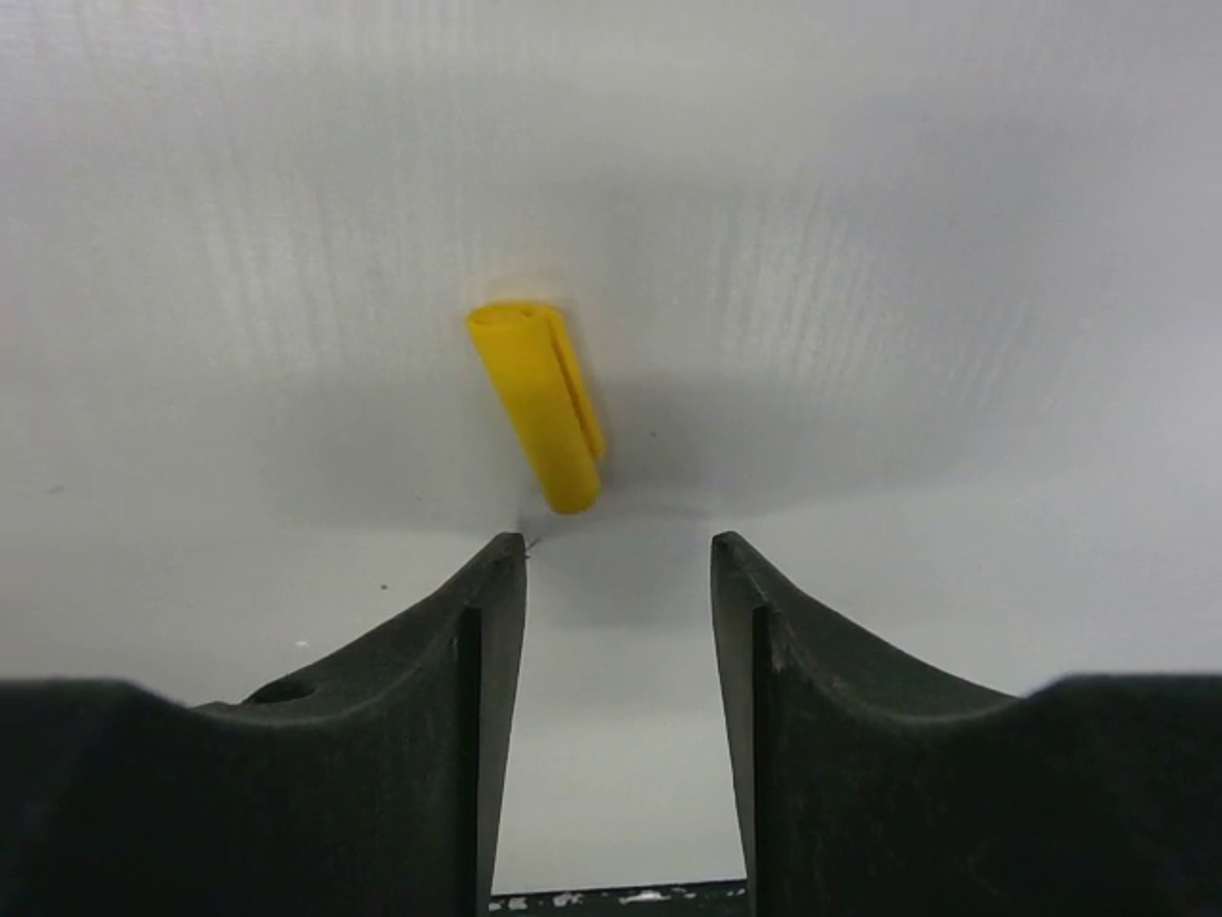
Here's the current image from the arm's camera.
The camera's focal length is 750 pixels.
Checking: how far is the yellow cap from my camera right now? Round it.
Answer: Around 0.12 m.
